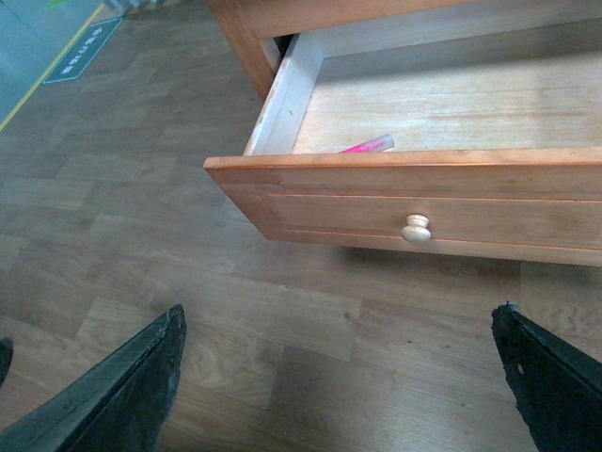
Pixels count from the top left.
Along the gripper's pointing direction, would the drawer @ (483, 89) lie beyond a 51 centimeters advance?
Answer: No
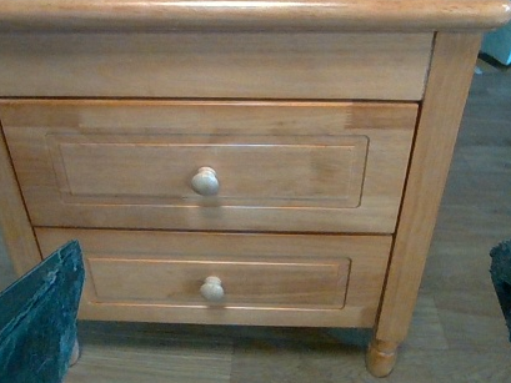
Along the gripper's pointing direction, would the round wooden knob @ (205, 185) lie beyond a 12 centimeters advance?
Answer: Yes
